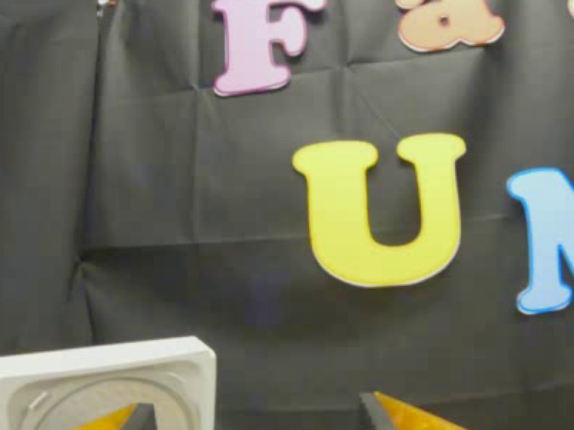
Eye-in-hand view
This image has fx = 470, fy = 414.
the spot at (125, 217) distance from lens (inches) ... 41.6
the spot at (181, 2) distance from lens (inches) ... 47.1
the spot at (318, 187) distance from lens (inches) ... 37.1
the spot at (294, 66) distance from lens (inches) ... 41.1
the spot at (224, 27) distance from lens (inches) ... 44.5
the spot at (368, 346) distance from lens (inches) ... 34.3
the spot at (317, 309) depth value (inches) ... 35.5
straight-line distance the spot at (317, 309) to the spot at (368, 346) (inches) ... 5.4
